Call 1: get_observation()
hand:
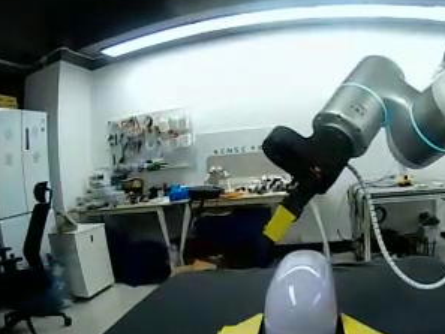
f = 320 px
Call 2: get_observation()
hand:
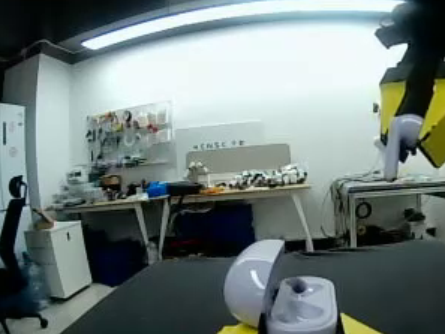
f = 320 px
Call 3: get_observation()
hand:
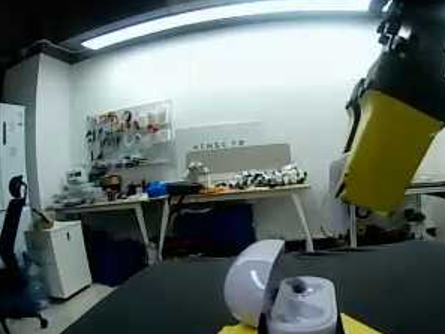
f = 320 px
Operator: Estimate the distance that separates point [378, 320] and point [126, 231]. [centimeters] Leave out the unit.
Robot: 323
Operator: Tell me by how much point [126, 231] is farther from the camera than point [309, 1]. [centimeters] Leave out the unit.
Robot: 71
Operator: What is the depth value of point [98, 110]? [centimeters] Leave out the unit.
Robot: 359
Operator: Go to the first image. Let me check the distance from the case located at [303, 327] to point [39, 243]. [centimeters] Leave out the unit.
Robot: 247
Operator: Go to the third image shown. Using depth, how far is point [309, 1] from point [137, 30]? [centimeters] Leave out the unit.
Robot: 170
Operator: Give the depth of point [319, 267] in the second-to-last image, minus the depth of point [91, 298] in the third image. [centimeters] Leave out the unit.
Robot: -183
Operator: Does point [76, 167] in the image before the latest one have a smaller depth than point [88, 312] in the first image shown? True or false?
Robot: false
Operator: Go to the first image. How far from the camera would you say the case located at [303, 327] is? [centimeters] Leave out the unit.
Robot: 8
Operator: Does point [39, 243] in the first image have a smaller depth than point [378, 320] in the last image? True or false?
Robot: false
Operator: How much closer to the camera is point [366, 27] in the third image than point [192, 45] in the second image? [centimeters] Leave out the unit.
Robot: 44
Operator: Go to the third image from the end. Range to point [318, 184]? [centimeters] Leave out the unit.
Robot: 38
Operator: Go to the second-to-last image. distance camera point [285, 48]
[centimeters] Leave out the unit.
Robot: 310
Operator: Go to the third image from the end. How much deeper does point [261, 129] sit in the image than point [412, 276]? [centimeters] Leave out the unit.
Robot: 265
